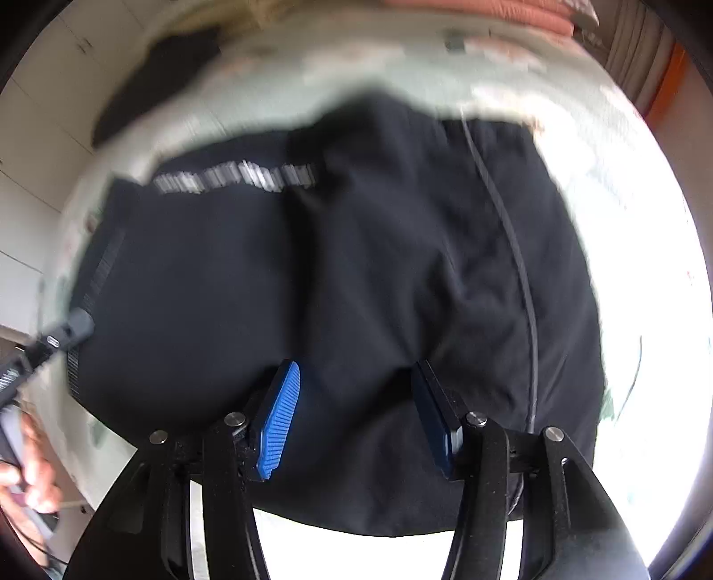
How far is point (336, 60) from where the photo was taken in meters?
0.364
